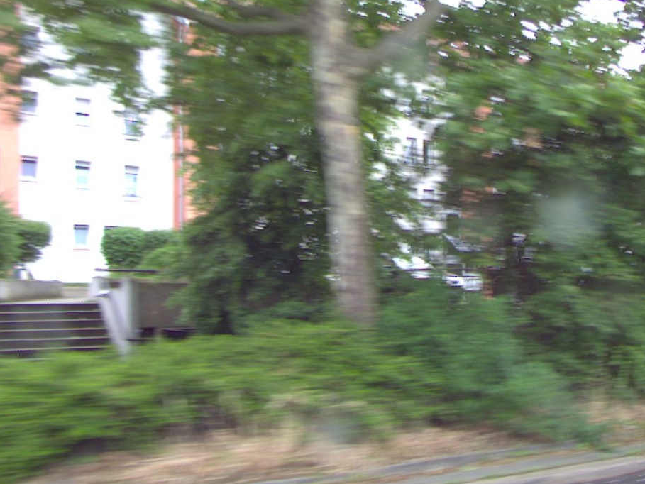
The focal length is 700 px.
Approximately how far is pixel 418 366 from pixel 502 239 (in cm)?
193

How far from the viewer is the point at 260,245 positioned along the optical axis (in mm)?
14374

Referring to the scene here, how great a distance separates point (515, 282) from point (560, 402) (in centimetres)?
166

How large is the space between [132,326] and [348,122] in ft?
28.7

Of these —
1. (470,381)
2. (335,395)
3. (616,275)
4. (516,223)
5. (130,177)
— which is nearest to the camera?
(335,395)

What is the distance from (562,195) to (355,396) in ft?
10.8

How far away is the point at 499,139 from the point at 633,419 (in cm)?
298

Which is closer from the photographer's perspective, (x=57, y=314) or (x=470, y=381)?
(x=470, y=381)

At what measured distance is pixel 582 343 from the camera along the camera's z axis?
744 cm

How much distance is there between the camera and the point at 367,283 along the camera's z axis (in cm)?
670

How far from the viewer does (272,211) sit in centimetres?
1654

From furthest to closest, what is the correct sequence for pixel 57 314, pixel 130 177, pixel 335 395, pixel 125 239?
1. pixel 130 177
2. pixel 125 239
3. pixel 57 314
4. pixel 335 395

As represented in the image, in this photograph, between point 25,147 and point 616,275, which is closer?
point 616,275

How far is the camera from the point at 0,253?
19097 millimetres

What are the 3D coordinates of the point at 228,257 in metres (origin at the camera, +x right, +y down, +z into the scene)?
(-1.84, 0.31, 13.77)

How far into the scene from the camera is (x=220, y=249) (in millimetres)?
14712

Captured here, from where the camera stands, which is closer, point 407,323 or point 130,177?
point 407,323

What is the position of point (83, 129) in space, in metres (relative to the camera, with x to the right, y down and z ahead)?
(-10.38, -4.69, 31.06)

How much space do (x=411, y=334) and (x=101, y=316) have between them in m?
10.8

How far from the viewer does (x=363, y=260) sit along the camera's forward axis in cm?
666

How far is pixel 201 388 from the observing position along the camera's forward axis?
214 inches

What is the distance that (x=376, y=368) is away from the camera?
239 inches

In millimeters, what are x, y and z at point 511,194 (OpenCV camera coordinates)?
(1869, -445, 6850)
